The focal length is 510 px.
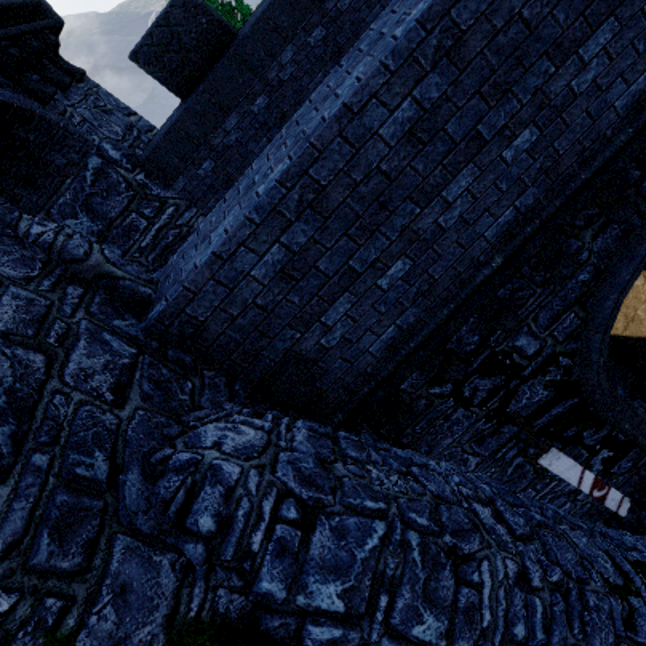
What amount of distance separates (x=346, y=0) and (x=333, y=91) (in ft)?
11.3

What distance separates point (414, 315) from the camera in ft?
19.3

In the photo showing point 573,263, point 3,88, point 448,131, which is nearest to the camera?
point 448,131

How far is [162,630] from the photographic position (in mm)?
3557

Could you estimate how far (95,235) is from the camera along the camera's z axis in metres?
8.41

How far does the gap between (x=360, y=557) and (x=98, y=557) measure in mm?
1820

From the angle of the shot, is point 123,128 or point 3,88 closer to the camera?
point 3,88

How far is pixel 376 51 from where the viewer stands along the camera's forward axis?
430 cm

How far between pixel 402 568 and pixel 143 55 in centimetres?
761

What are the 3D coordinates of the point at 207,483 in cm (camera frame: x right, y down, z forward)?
(-85, 118, 416)

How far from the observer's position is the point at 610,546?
6855 millimetres

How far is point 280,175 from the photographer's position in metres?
4.69

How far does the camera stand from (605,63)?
4.54 meters

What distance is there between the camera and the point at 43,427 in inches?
152

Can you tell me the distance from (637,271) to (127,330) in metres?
6.27

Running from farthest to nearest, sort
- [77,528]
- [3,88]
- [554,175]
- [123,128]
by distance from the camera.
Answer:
[123,128] → [3,88] → [554,175] → [77,528]

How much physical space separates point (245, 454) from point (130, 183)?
17.7 feet

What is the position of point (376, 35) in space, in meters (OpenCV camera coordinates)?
(0.51, -2.74, 4.55)

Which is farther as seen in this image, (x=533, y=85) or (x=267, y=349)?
(x=267, y=349)

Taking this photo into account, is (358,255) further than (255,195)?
Yes

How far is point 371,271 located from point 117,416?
2.72 m

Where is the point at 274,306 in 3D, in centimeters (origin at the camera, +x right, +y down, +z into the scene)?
(-49, -20, 548)

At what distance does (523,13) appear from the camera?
13.7 ft
